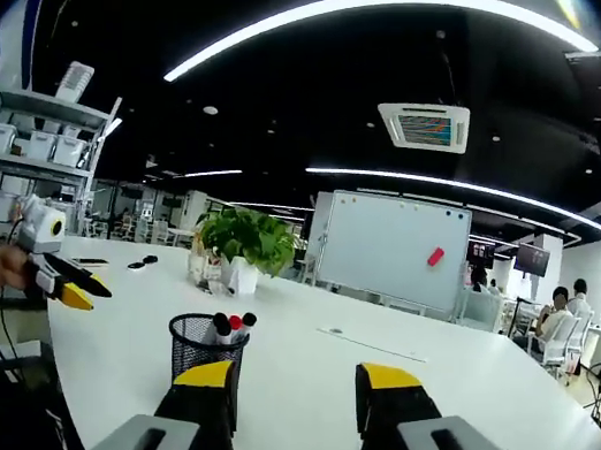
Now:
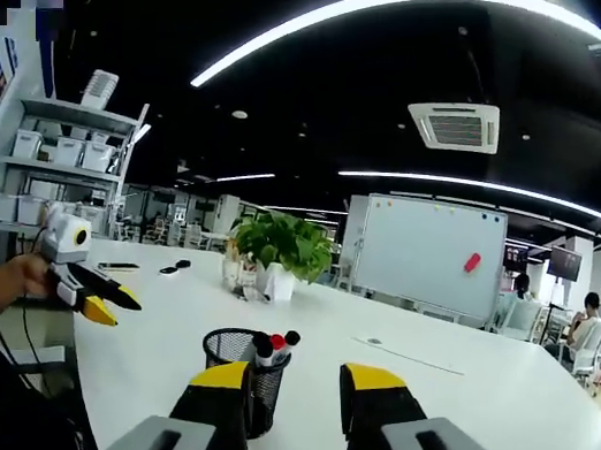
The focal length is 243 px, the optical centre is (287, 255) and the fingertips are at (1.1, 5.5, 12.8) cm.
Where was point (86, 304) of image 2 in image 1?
[64, 291]
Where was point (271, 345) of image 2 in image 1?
[229, 325]
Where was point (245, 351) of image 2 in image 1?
[207, 332]
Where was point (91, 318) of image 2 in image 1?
[68, 304]
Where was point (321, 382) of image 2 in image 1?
[286, 368]
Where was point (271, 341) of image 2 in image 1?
[229, 322]
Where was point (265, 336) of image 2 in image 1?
[223, 316]
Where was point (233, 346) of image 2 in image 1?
[196, 330]
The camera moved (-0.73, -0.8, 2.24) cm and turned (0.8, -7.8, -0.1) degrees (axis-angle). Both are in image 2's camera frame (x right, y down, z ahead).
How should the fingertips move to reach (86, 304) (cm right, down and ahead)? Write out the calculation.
Match in image 1: (64, 291)
Lens distortion: too large to triangulate
Depth by eye: about 21.4 cm
Right of the camera: about -24.2 cm
Down from the camera: about 5.9 cm
From the fingertips = (right, down, depth) - fingertips = (-24.2, 5.9, 21.4) - (1.1, 5.5, 12.8) = (-25.3, 0.4, 8.6) cm
Would the fingertips close on that exact spot? no
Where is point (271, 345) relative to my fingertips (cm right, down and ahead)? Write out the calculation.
Match in image 1: (229, 325)
Lens distortion: too large to triangulate
Depth by eye: about 19.5 cm
Right of the camera: about -1.4 cm
Down from the camera: about 7.6 cm
From the fingertips = (right, down, depth) - fingertips = (-1.4, 7.6, 19.5) - (1.1, 5.5, 12.8) = (-2.5, 2.1, 6.7) cm
Would the fingertips close on that exact spot? no
